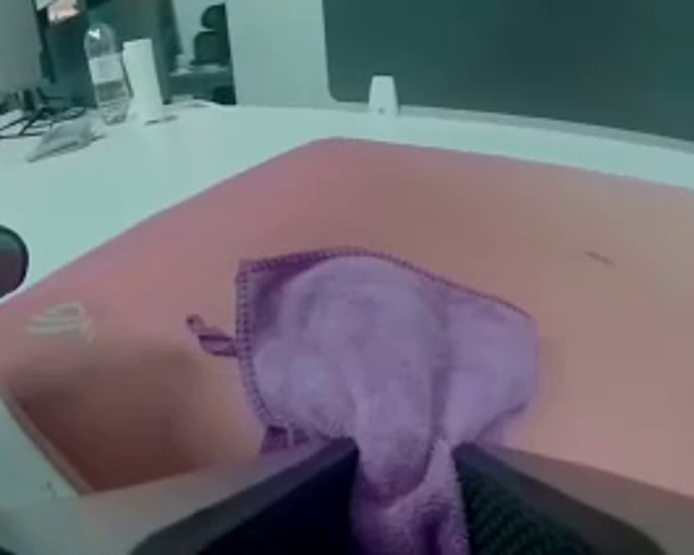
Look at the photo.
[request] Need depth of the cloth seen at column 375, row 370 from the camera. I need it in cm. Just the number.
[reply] 11.8
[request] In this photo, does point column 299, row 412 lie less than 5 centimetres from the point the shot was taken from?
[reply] no
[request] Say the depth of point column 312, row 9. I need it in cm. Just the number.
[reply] 78.4
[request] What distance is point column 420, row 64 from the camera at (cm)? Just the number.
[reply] 48.6
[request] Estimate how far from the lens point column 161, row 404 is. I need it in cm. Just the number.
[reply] 15.8
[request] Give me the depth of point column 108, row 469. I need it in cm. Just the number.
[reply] 13.5
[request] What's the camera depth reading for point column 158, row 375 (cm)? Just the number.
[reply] 17.1
